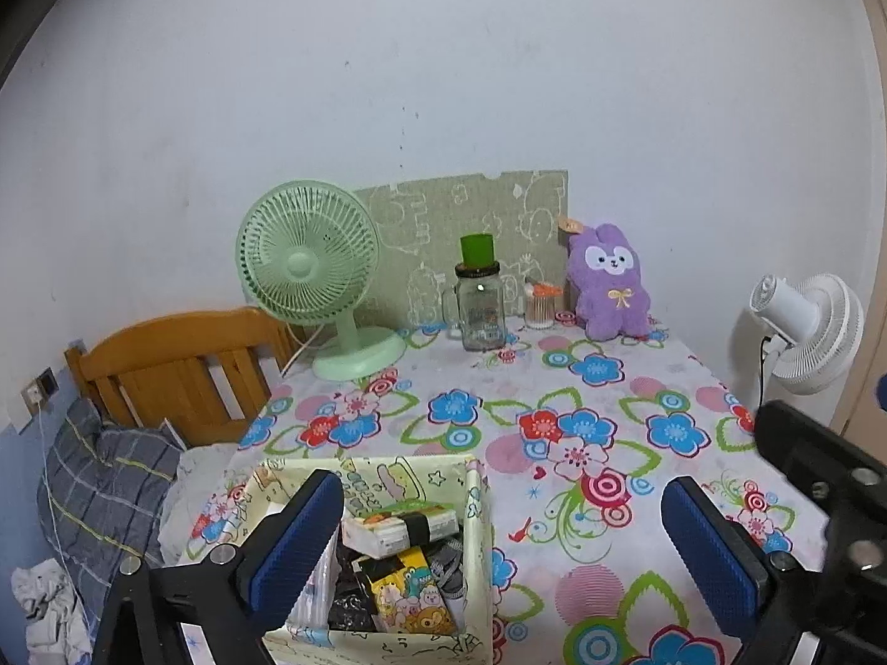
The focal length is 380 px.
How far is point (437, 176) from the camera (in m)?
0.628
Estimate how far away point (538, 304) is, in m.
0.678
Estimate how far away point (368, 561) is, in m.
0.225
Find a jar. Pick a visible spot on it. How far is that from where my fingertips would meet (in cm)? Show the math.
Where the fingertips would meet: at (499, 463), depth ~ 13.1 cm
Jar: at (481, 312), depth ~ 61.2 cm
Ahead = object depth - fingertip depth = 61.2 - 13.1 = 48.1 cm
Right of the fingertips ~ -3.0 cm
Down from the fingertips ~ -11.7 cm
Straight-line distance = sqrt(ahead**2 + right**2 + down**2) = sqrt(48.1**2 + (-3.0)**2 + (-11.7)**2) = 49.6 cm
